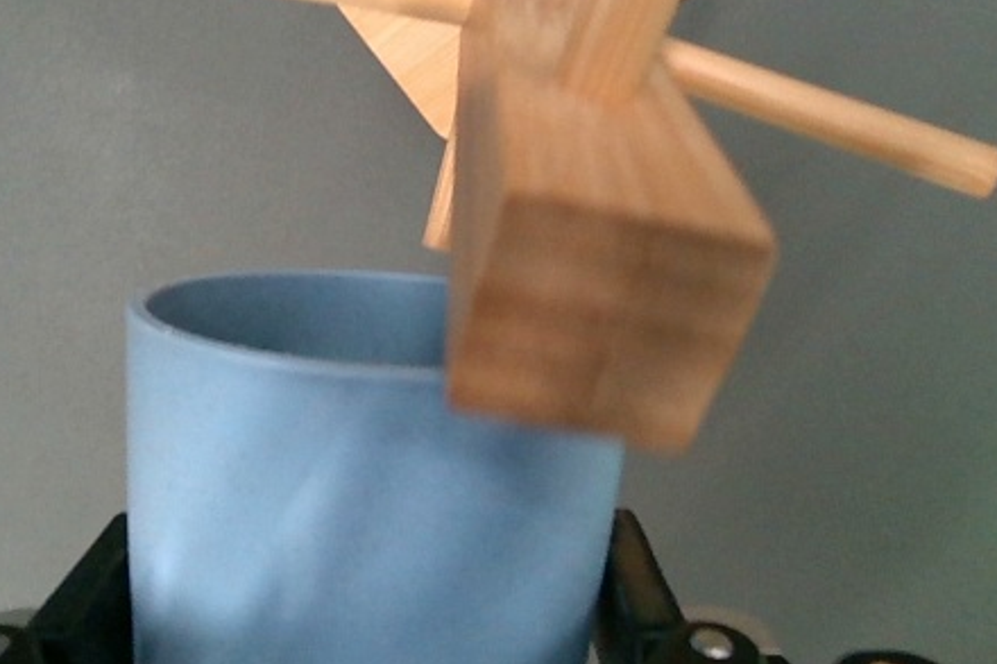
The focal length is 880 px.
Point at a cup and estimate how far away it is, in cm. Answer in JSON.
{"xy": [370, 560], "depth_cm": 10.6}
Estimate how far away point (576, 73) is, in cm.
9.8
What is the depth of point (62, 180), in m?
0.46
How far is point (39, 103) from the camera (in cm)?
43.6
